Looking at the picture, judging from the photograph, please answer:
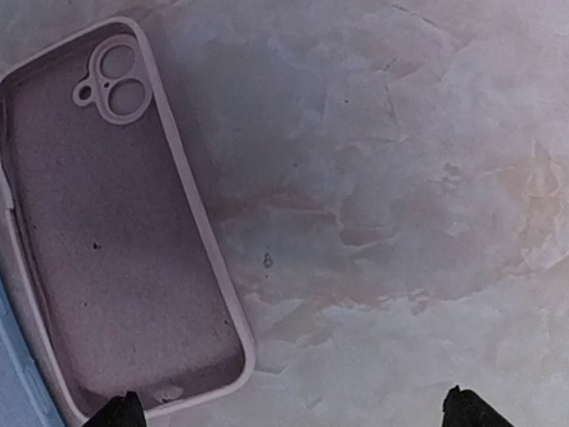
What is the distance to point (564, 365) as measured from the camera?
156 mm

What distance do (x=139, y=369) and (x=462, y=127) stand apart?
0.515ft

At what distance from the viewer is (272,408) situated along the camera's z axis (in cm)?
15.6

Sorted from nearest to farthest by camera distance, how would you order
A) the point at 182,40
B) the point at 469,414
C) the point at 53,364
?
the point at 469,414
the point at 53,364
the point at 182,40

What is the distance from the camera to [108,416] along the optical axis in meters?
0.084

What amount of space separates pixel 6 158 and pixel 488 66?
0.208m

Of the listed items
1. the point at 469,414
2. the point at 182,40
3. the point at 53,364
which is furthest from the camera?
the point at 182,40

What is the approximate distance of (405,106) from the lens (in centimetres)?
16.9

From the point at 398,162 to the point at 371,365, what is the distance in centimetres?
7.7

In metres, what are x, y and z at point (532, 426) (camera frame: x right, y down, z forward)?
(0.103, 0.090, 0.153)

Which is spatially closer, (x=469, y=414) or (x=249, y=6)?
(x=469, y=414)

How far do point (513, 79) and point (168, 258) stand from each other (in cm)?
16.0

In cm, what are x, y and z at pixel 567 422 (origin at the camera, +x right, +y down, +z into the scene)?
(12.2, 9.2, 15.3)

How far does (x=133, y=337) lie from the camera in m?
0.158

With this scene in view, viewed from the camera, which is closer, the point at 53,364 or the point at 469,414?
the point at 469,414

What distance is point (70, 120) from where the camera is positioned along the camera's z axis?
167 mm

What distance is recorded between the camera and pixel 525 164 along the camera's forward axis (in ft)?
0.546

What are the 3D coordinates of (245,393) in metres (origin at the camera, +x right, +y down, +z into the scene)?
(-0.014, 0.066, 0.156)

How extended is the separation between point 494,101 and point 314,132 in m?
0.078

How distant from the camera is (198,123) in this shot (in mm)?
168

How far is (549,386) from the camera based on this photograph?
15.5 centimetres

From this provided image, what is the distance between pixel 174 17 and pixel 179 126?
0.050 metres
